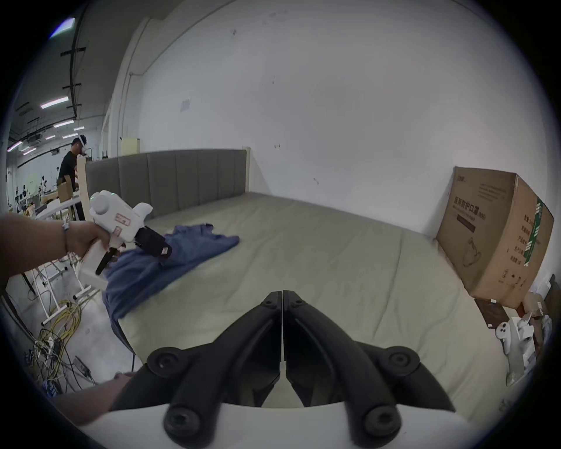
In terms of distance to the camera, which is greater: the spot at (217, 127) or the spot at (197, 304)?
spot at (217, 127)
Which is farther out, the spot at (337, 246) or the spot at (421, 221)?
spot at (421, 221)
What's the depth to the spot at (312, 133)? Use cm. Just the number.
101.2
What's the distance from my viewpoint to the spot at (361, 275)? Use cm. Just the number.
45.6
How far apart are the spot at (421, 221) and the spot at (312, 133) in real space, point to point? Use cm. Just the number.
94.6
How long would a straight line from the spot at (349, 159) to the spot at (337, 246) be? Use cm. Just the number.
64.6
